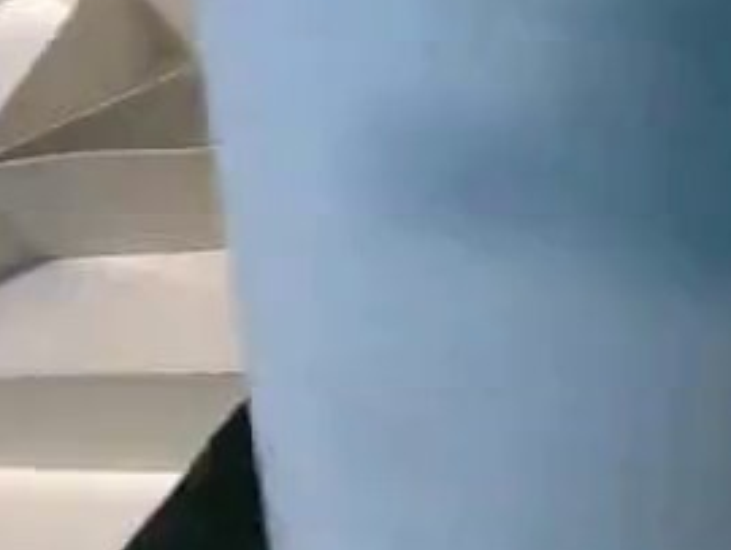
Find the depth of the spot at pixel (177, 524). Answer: I'd estimate 3.0 in.
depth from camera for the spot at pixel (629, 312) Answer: About 1.9 in from the camera.
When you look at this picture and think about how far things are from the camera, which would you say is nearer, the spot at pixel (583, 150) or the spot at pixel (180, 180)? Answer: The nearer one is the spot at pixel (583, 150).
